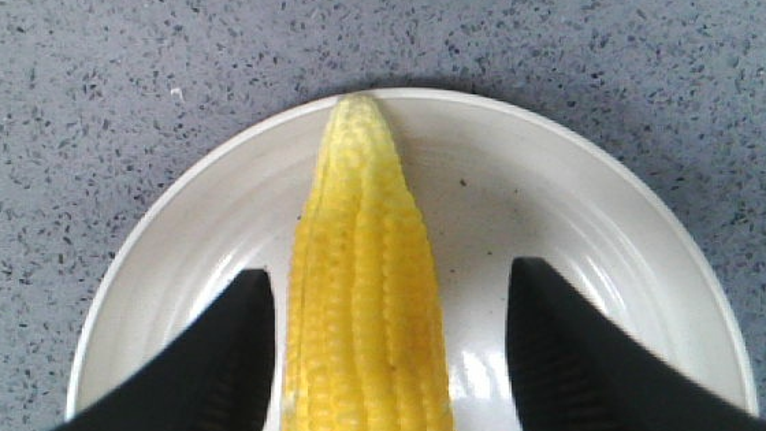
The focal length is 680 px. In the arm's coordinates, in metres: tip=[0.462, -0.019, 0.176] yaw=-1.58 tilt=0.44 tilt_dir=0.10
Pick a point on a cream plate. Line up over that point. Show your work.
Cream plate: at (506, 184)
Going straight down, the gripper lands at: (395, 274)
Offset right in the image ≈ 0.034 m
Offset up in the image ≈ 0.022 m
Image right, in the arm's axes = (cos(yaw), sin(yaw)) = (cos(-1.58), sin(-1.58)) = (-0.009, -1.000)
Image up, in the arm's axes = (-sin(yaw), cos(yaw)) = (1.000, -0.009)
Move = offset right · image right + offset up · image up = 0.034 · (-0.009, -1.000) + 0.022 · (1.000, -0.009) = (0.022, -0.034) m
New position = tip + move = (0.462, -0.019) + (0.022, -0.034) = (0.484, -0.053) m
Distance to move = √(0.022² + (-0.034)²) = 0.040 m
Lined up to begin with (within 0.02 m)? 0.040 ≥ 0.02, so no
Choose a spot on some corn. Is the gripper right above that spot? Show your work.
Corn: at (367, 402)
Going straight down, the gripper lands at: (395, 274)
Offset right in the image ≈ -0.006 m
Offset up in the image ≈ -0.027 m
Image right, in the arm's axes = (cos(yaw), sin(yaw)) = (cos(-1.58), sin(-1.58)) = (-0.009, -1.000)
Image up, in the arm's axes = (-sin(yaw), cos(yaw)) = (1.000, -0.009)
Move = offset right · image right + offset up · image up = -0.006 · (-0.009, -1.000) + (-0.027) · (1.000, -0.009) = (-0.027, 0.006) m
New position = tip + move = (0.462, -0.019) + (-0.027, 0.006) = (0.435, -0.013) m
Distance to move = √((-0.027)² + 0.006²) = 0.028 m
Lined up (within 0.02 m)? 0.028 ≥ 0.02, so no
